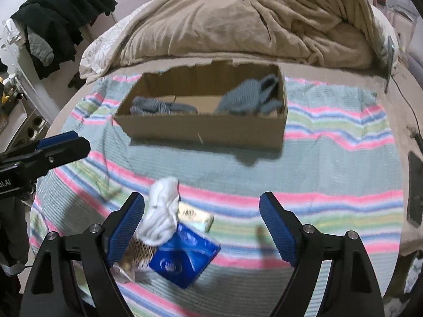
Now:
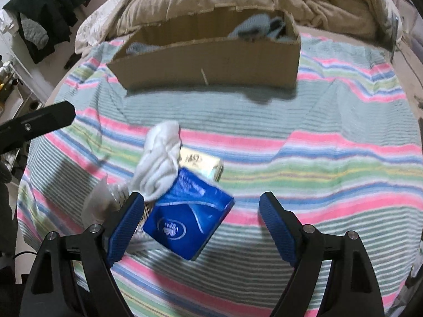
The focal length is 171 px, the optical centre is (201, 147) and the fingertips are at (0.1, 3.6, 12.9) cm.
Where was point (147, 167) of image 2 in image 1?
[153, 223]
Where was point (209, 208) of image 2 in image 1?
[200, 254]
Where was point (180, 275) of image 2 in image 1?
[176, 299]
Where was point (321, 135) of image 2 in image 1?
[299, 195]
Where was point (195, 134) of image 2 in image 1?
[191, 190]
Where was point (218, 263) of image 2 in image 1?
[207, 292]
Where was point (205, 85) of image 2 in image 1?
[201, 144]
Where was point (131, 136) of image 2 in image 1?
[136, 183]
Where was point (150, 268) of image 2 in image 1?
[152, 292]
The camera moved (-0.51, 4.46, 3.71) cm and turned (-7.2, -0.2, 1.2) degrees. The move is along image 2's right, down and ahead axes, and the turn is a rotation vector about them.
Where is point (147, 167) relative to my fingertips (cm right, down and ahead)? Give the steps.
In image 1: (153, 223)
Lens distortion: too large to triangulate
Depth by eye ≈ 13.7 cm
Right of the camera ≈ -4.5 cm
Down from the camera ≈ 1.7 cm
From the fingertips = (right, down, depth) - fingertips = (-4.5, 1.7, 13.7) - (0.1, 3.6, 12.9) = (-4.6, -1.9, 0.8) cm
Between the fingers? maybe
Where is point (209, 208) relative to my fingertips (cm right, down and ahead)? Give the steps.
In image 1: (200, 254)
Lens distortion: too large to triangulate
Depth by eye ≈ 13.4 cm
Right of the camera ≈ 0.6 cm
Down from the camera ≈ 5.0 cm
From the fingertips = (right, down, depth) - fingertips = (0.6, 5.0, 13.4) - (0.1, 3.6, 12.9) = (0.5, 1.4, 0.5) cm
Between the fingers? maybe
